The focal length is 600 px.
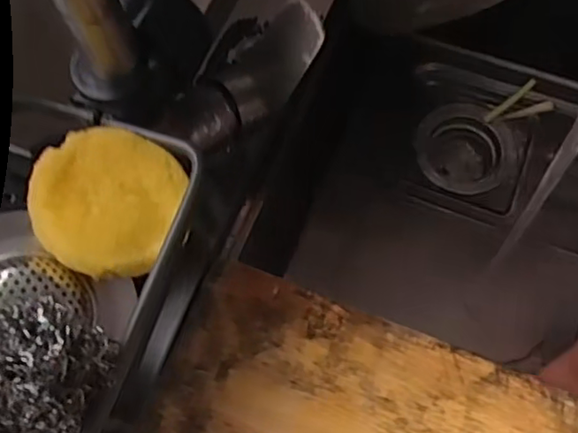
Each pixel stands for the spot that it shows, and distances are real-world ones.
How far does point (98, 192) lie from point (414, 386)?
204mm

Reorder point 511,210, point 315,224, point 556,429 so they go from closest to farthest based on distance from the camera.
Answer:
point 556,429, point 511,210, point 315,224

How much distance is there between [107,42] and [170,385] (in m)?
0.197

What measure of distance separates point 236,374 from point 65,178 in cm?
16.1

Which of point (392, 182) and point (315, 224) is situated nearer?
point (392, 182)

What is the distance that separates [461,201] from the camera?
61.4 cm

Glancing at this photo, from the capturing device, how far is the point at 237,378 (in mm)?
346

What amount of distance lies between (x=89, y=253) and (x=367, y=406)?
0.595 ft

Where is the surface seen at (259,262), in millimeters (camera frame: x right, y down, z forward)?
(-35, 54, 705)

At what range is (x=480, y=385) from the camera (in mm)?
338

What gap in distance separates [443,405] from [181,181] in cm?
19.4

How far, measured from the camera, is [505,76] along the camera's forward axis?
64.9 centimetres

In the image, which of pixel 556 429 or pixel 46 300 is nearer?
pixel 46 300

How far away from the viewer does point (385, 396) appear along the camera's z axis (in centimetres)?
33.8

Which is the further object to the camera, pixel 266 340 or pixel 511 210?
pixel 511 210

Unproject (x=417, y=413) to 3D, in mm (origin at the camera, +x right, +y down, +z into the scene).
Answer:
(71, 109, 334)

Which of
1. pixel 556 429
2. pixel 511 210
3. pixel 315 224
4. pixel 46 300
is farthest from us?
pixel 315 224

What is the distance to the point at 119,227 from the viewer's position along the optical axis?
24.5cm

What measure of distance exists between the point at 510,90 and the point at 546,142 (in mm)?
69

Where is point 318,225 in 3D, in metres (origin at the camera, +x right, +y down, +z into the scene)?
(0.033, 0.010, 0.682)

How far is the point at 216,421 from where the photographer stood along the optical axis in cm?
33.7

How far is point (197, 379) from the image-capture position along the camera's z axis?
346 millimetres

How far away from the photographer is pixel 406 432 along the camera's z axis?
330 millimetres
